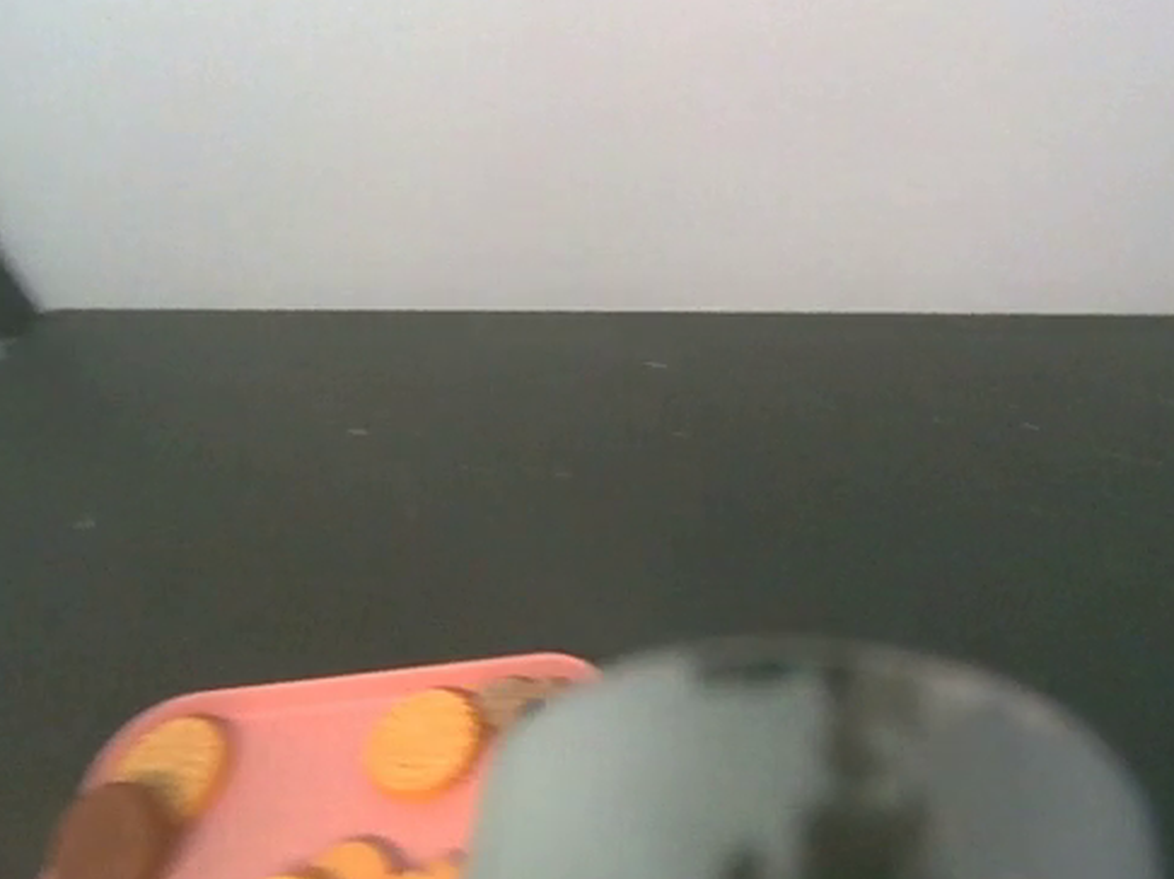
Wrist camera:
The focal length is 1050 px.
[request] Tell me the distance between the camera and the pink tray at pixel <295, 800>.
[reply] 41.3 cm
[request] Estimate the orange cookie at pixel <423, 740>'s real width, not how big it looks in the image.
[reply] 4.8 cm
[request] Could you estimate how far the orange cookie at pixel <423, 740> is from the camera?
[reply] 41.3 cm
